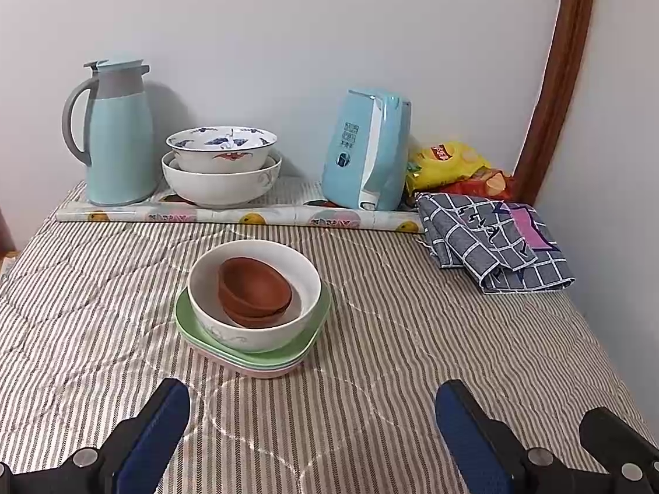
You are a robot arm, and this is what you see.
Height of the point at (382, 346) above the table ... 0.0in
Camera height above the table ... 11.2in
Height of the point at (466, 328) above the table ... 0.0in
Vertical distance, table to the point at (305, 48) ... 10.0in
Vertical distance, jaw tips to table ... 6.9in
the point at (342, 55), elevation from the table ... 9.9in
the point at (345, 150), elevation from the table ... 4.1in
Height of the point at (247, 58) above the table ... 8.9in
